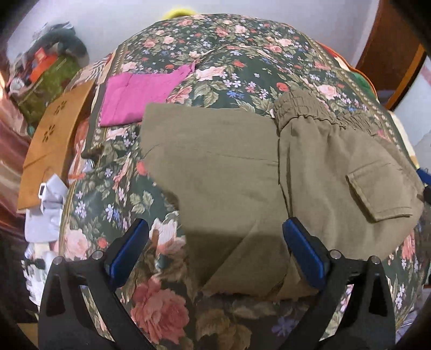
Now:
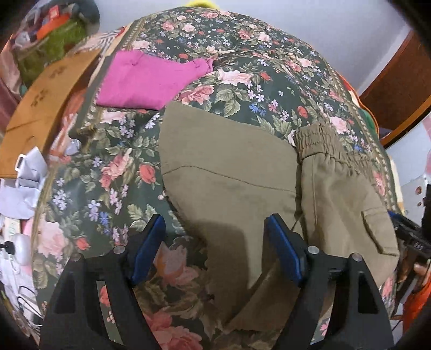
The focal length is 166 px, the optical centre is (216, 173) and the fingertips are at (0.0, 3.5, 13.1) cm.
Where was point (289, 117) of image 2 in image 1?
[268, 94]
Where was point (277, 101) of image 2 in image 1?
[254, 82]
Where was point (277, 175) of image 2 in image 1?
[254, 146]
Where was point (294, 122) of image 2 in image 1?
[274, 97]
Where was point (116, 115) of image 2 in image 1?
[119, 131]
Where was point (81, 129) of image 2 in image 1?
[91, 149]
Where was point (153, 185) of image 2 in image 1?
[148, 176]
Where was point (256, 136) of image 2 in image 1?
[229, 115]
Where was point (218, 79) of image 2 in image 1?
[197, 78]
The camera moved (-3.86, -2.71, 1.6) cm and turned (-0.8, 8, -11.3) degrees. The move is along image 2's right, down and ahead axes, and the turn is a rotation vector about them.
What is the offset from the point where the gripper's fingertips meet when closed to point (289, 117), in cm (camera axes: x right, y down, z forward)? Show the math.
Same point in image 1: (268, 94)
Lens distortion: significant, but it mostly cancels in the depth
Without the rotation = (268, 94) rotated by (0.8, -8, 11.3) degrees = (258, 103)
Parallax in x = 258 - 289 = -31 px
Pixels from centre = 258 - 216 = 42 px
Depth = (focal length * move right - pixels from centre * move ahead) / parallax = (166 * (-3.86) - 42 * 1.6) / (-31) = (-640.76 - 67.2) / (-31) = -707.96 / (-31) = 22.8 cm
Right of the camera: about 11.2 cm
Down from the camera: about -8.7 cm
Offset = (right, down, depth) - fingertips = (11.2, -8.7, 22.8) - (0.0, 3.5, 13.1) = (11.2, -12.2, 9.7) cm
Would closing now pinch that exact spot? no
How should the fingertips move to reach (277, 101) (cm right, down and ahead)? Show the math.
Same point in image 1: (254, 82)
Lens distortion: significant, but it mostly cancels in the depth
Without the rotation = (254, 82) rotated by (0.8, -8, 11.3) degrees = (247, 88)
Parallax in x = 247 - 277 = -30 px
Pixels from centre = 247 - 216 = 31 px
Depth = (focal length * move right - pixels from centre * move ahead) / parallax = (166 * (-3.86) - 31 * 1.6) / (-30) = (-640.76 - 49.6) / (-30) = -690.36 / (-30) = 23.0 cm
Right of the camera: about 9.5 cm
Down from the camera: about -11.3 cm
Offset = (right, down, depth) - fingertips = (9.5, -11.3, 23.0) - (0.0, 3.5, 13.1) = (9.5, -14.8, 9.9) cm
Would closing now pinch that exact spot? no
